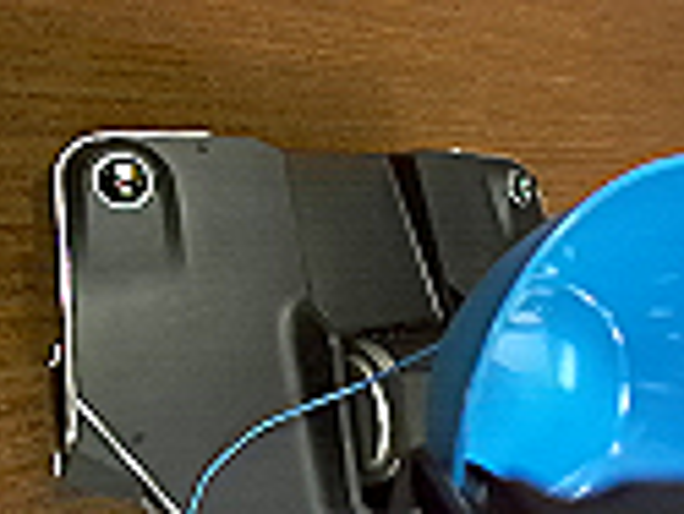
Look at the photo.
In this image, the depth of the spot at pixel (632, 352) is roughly 20.2 cm.
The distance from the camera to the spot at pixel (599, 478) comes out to 18.9 cm.
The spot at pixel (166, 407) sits 43.0 cm from the camera.
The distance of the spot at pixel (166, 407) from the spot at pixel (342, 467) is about 16.3 cm.
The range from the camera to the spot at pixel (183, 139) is 51.4 cm.
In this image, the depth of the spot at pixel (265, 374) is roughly 47.1 cm.
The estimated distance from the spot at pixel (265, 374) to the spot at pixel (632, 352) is 33.8 cm.
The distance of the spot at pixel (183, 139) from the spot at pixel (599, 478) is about 46.5 cm.
